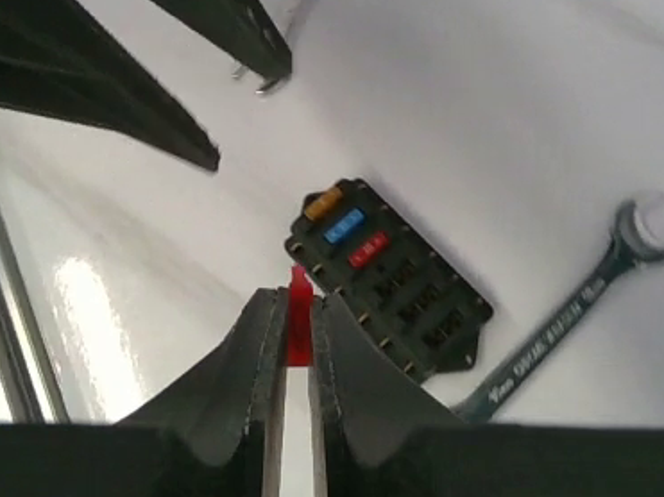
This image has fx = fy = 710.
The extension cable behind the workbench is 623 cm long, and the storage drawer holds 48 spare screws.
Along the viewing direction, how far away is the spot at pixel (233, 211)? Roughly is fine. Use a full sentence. The distance from the camera to the spot at pixel (233, 211) is 366 mm.
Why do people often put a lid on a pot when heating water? A lid keeps the heat in, so the water warms up faster.
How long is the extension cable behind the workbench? 623 cm
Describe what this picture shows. A gripper holds a small red piece near a black fuse box with orange, blue and red fuses in it, with a wrench lying to the right on a pale surface.
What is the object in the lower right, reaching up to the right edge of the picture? It is a metal wrench.
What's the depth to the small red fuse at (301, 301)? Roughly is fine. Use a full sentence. The small red fuse at (301, 301) has a depth from the camera of 129 mm.
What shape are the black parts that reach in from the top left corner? They are long and taper towards their tips.
